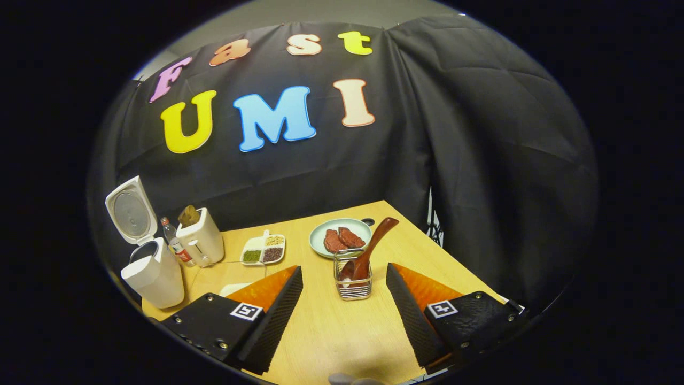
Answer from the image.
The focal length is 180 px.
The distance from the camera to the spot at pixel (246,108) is 0.568 metres.
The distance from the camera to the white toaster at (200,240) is 0.369 metres.
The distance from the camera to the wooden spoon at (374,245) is 0.314 metres.
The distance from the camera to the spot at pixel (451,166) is 0.664 metres.
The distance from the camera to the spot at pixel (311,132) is 0.714 metres.
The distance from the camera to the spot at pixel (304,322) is 0.255 metres.
